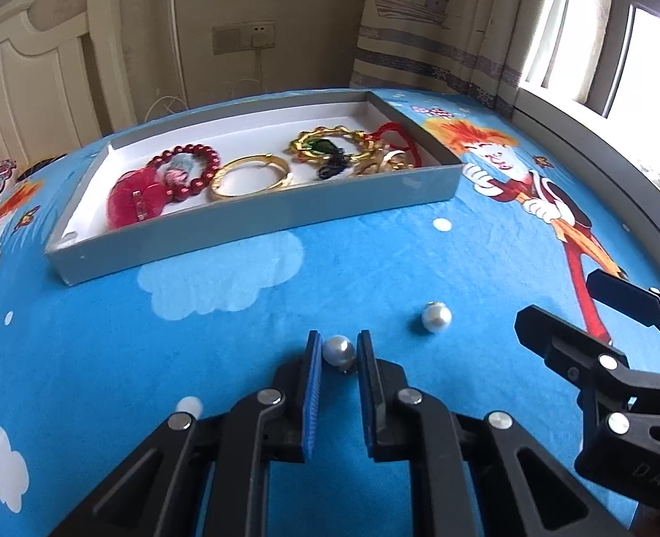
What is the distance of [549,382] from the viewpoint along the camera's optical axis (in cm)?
11.6

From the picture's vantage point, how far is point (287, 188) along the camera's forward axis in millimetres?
156

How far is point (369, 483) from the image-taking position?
93mm

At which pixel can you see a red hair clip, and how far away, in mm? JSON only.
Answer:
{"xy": [133, 200], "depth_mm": 154}

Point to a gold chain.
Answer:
(304, 153)

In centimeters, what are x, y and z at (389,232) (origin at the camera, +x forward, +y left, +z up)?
(18.1, -3.7, 2.2)

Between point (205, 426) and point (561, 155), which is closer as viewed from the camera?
point (205, 426)

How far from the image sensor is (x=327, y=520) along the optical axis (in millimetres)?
82

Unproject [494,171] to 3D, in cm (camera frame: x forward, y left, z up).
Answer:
(24.4, -16.0, 9.5)

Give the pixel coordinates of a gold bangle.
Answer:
(250, 176)

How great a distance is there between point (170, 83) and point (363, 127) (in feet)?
2.37

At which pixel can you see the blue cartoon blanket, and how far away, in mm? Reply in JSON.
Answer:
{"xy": [389, 260], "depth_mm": 167}

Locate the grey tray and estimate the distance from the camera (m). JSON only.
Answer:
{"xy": [264, 221], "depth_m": 0.167}

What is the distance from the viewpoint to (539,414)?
106mm

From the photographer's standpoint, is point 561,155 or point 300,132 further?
point 561,155

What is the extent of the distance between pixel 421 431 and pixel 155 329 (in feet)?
0.44

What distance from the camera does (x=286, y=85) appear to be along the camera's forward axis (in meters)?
0.76

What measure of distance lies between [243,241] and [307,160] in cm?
9.4

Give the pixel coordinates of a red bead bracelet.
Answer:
(183, 164)

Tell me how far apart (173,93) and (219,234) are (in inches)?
28.48

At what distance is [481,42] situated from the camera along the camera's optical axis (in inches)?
14.19

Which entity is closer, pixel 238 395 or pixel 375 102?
pixel 238 395

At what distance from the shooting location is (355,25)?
0.66 meters
